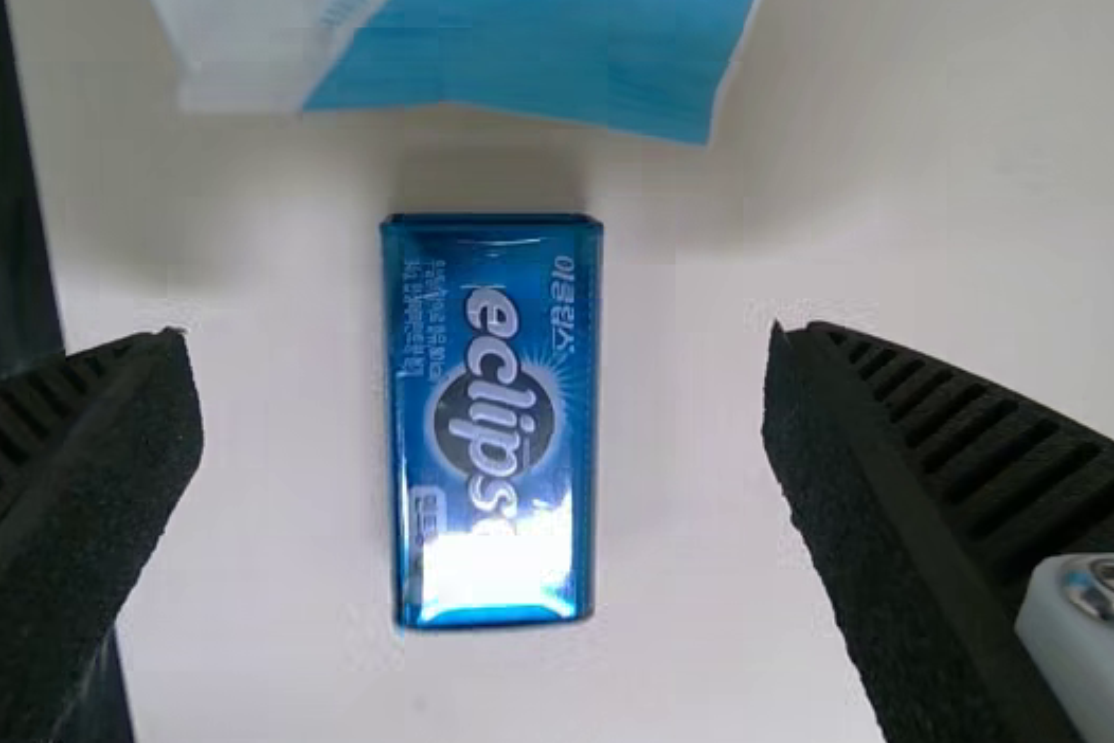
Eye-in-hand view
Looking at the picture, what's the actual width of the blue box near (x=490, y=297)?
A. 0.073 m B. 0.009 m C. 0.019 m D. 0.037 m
D

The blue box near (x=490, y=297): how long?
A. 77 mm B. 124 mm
A

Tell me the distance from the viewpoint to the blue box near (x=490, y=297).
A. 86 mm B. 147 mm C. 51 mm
B

